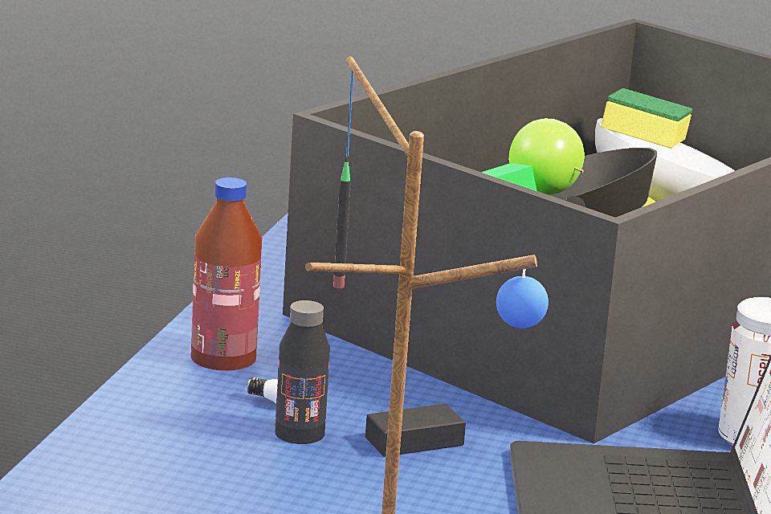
Please report the distance between the lens and the point at (x=332, y=292).
a: 223 cm
b: 83 cm
c: 136 cm
a: 223 cm
How far is the ball seen at (x=522, y=302) from where the picture was taken?
a: 98 cm
b: 166 cm
b: 166 cm
Need depth of the point at (x=460, y=10) from the camera.
a: 1118 cm
b: 612 cm
c: 2044 cm
b: 612 cm
What's the range from the camera to the bottle seen at (x=303, y=376)?
a: 199 cm
b: 407 cm
a: 199 cm
depth from camera for the pen seen at (x=342, y=224)
a: 115 cm
b: 284 cm
c: 446 cm
d: 180 cm
d: 180 cm
Which is farther away in this picture, the point at (x=634, y=453) or the point at (x=104, y=338)?
a: the point at (x=634, y=453)
b: the point at (x=104, y=338)
b: the point at (x=104, y=338)
In this image, which is closer: the point at (x=711, y=113) or the point at (x=611, y=19)?
a: the point at (x=711, y=113)
b: the point at (x=611, y=19)
a: the point at (x=711, y=113)
The point at (x=692, y=108) is how far from the camera?
a: 55 cm
b: 564 cm
c: 120 cm
d: 260 cm
d: 260 cm
